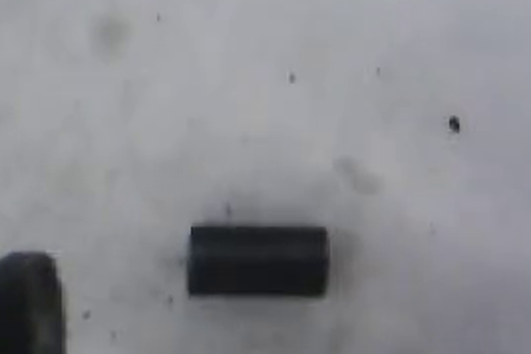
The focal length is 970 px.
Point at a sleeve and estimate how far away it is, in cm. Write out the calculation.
Location: (259, 259)
Opposite edges: (187, 260), (329, 260)
Size in the image = 329 - 187 = 142 px
Actual size ~ 3.3 cm
Distance from the camera = focal length * actual size / size in the image = 970 * 3.3 / 142 = 22.5 cm
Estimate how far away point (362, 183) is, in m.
0.248
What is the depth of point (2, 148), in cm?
23.6
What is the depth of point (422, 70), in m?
0.252
